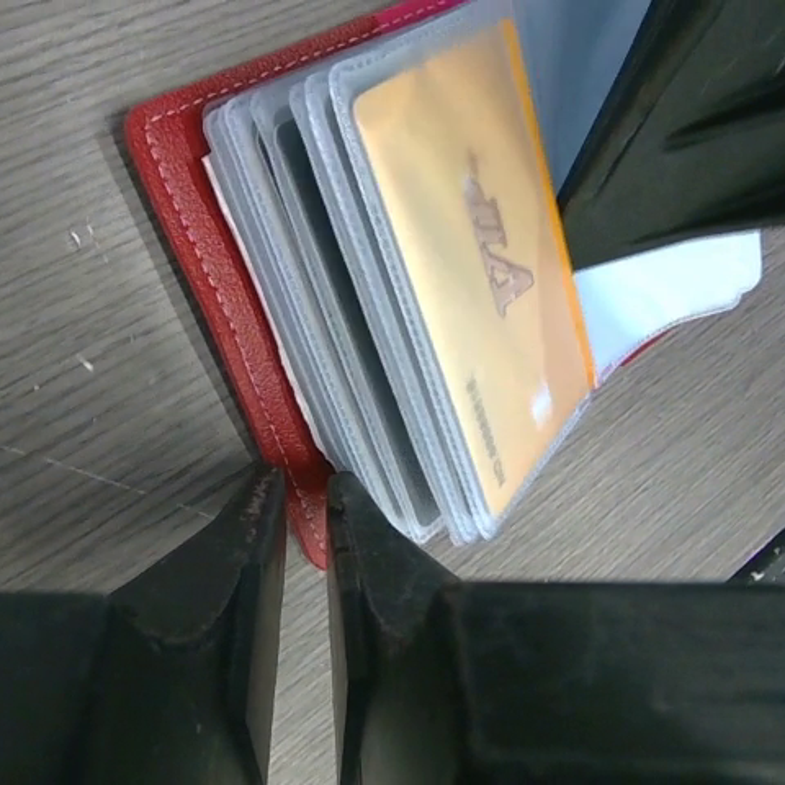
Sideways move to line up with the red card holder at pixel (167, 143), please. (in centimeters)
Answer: About 2.3 cm left.
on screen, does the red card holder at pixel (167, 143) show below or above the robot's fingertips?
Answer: The red card holder at pixel (167, 143) appears above the robot's fingertips in the photo.
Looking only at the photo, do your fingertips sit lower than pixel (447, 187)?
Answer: Yes.
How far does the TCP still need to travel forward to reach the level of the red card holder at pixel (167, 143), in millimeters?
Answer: It's 30 mm.
